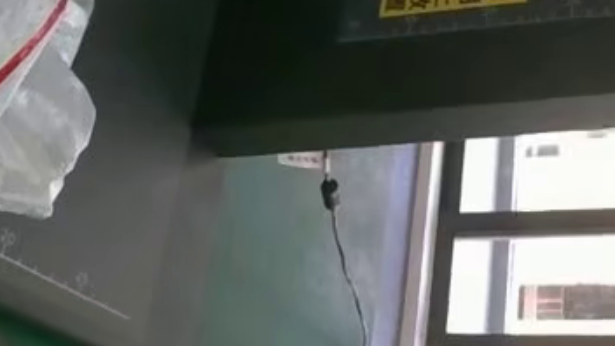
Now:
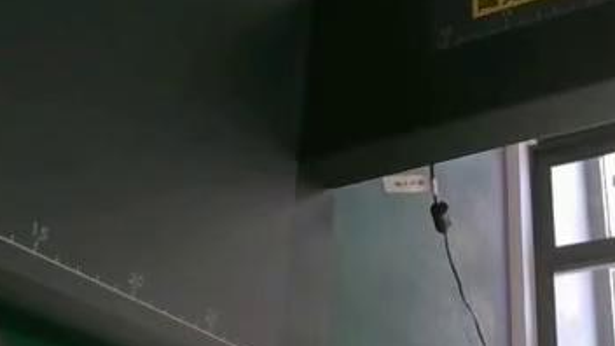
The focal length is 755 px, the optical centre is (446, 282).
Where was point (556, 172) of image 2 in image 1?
[470, 141]
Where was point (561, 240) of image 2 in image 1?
[466, 207]
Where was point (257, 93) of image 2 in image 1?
[156, 58]
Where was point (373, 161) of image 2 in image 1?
[267, 139]
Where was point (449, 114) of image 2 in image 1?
[344, 108]
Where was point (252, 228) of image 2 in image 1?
[136, 192]
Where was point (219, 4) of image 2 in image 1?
out of view
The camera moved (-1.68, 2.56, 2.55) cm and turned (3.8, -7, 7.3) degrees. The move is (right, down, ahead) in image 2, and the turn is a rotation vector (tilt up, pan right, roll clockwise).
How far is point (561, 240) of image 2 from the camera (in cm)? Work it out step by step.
In image 1: (466, 207)
Lens distortion: small
Without the rotation = (466, 207) rotated by (-3.8, 7, -7.3) degrees = (552, 249)
Parallax in x = 552 - 561 = -9 px, too small to triangulate
Depth ≈ 319.4 cm
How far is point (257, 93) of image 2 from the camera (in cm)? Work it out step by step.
In image 1: (156, 58)
Lens distortion: small
Without the rotation = (156, 58) rotated by (-3.8, 7, -7.3) degrees = (240, 150)
Parallax in y = 150 - 93 = 57 px
Pixels from centre = 150 - 282 = -132 px
Depth = (focal length · move down - pixels from centre · move ahead) / parallax = (755 · 2.56 - (-132) · 2.55) / 57 = (1932.8 - (-336.6)) / 57 = 2269.4 / 57 = 39.8 cm
